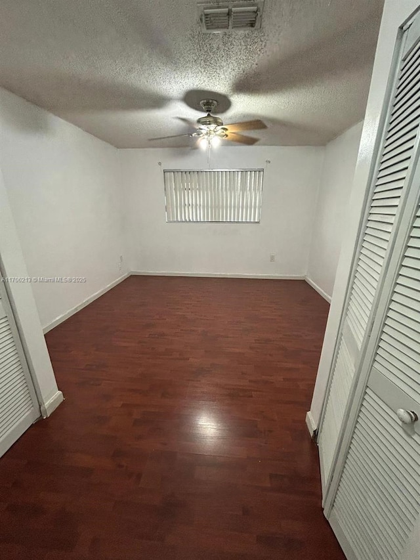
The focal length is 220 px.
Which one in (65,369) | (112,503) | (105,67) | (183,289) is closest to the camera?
(112,503)

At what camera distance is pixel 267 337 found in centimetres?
251

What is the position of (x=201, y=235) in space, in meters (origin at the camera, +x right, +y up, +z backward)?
(-0.17, 0.91, -4.41)

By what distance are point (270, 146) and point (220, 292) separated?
2702 mm

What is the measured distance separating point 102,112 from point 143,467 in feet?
10.9

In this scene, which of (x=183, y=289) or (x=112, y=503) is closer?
(x=112, y=503)

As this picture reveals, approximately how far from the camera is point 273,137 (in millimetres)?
3320

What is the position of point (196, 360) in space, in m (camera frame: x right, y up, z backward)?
(-0.13, -0.79, -2.13)

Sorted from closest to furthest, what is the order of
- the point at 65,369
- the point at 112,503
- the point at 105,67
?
the point at 112,503, the point at 105,67, the point at 65,369

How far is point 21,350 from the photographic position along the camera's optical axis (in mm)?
1375

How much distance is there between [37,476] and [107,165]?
4.04 meters

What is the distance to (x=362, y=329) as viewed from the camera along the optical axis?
0.86m

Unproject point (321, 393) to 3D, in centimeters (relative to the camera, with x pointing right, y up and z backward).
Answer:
(69, -70, -133)

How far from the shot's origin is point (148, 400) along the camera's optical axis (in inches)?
66.2

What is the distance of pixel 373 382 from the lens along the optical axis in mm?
769

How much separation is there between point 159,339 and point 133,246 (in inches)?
110

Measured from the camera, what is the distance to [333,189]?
135 inches

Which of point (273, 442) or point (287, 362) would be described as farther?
point (287, 362)

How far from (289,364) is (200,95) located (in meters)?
2.69

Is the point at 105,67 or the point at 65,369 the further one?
the point at 65,369

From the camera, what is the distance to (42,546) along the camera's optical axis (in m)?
0.96

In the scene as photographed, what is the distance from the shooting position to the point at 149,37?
4.42ft

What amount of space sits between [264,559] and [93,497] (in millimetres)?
863
